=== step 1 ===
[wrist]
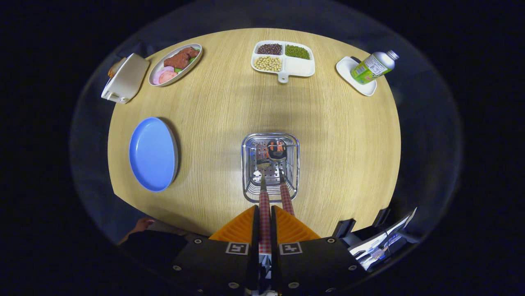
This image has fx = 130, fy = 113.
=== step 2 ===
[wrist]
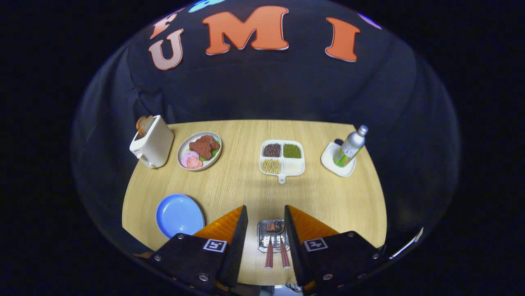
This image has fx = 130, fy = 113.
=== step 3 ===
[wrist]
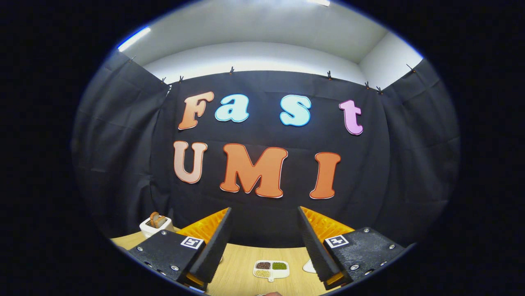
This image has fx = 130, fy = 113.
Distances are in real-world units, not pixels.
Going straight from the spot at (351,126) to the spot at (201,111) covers 101.0 cm.
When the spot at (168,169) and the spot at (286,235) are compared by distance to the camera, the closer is the spot at (286,235).
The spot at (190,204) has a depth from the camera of 70.0 cm.
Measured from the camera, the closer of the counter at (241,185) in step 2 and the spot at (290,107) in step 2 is the counter at (241,185) in step 2.
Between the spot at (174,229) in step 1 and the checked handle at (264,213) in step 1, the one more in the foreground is the checked handle at (264,213) in step 1.
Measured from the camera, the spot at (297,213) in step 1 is 27.5 cm away.
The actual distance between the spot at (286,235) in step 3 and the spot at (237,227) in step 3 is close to 29.0 cm.
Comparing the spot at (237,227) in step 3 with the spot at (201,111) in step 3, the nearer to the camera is the spot at (237,227) in step 3.
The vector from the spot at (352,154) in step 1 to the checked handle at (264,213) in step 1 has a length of 26.1 cm.
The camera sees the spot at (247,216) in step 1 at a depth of 11.5 cm.
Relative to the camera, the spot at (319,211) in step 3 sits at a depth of 64.6 cm.
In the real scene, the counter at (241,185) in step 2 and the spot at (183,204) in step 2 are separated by 21.9 cm, point to point.
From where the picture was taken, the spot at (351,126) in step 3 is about 71.8 cm away.
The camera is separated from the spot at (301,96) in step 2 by 55.4 cm.
